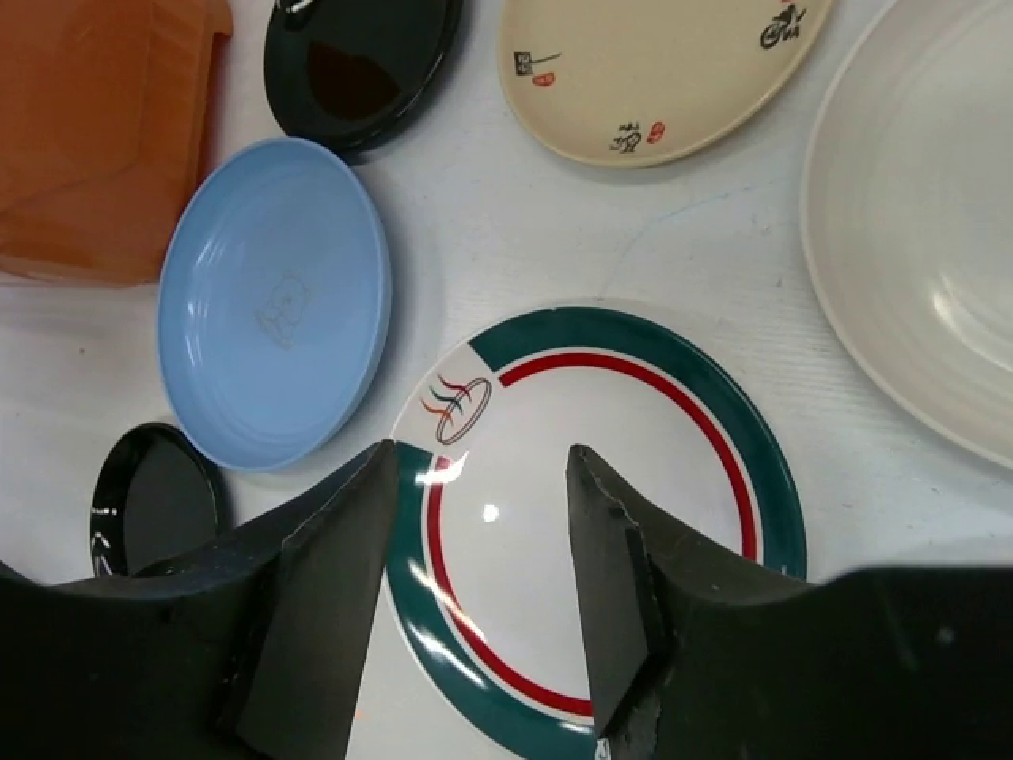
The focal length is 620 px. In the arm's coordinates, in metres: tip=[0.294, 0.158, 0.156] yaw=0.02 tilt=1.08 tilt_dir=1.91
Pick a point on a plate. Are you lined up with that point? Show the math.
Plate: pixel (595, 376)
Where the gripper would land if lowered straight down: (655, 458)
Gap right in the picture ≈ -0.024 m
Gap up in the picture ≈ 0.036 m
Picture right, in the arm's axes = (cos(yaw), sin(yaw)) = (cos(0.02), sin(0.02)) = (1.000, 0.020)
Picture up, in the arm's axes = (-sin(yaw), cos(yaw)) = (-0.020, 1.000)
Move = gap right × picture right + gap up × picture up = -0.024 × (1.000, 0.020) + 0.036 × (-0.020, 1.000) = (-0.025, 0.036) m
Target = tip + move = (0.294, 0.158) + (-0.025, 0.036) = (0.269, 0.194) m
Length of the move = √((-0.025)² + 0.036²) = 0.044 m
Lined up (within 0.02 m)? 0.044 ≥ 0.02, so no
